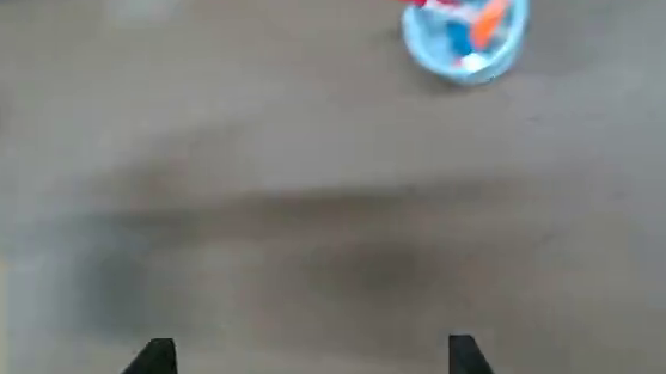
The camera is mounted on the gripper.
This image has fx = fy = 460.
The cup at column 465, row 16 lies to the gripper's right.
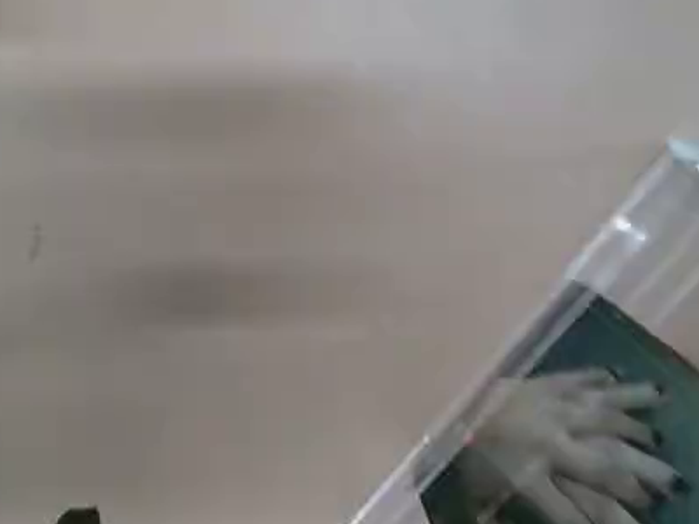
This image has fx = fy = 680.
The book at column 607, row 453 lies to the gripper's right.
